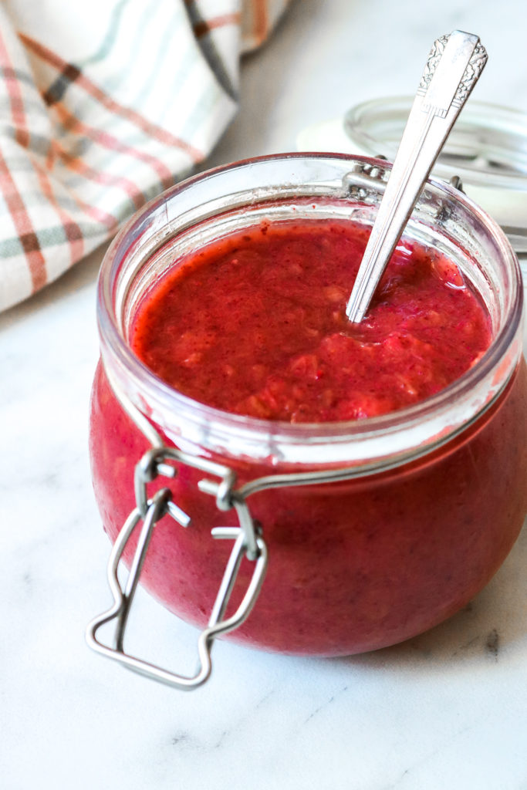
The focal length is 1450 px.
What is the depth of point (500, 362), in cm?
30.4
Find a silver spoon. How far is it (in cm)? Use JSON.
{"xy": [417, 153], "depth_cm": 32.7}
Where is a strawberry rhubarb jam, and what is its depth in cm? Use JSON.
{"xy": [305, 331], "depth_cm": 33.9}
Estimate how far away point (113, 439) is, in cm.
32.4
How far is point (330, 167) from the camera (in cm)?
36.4
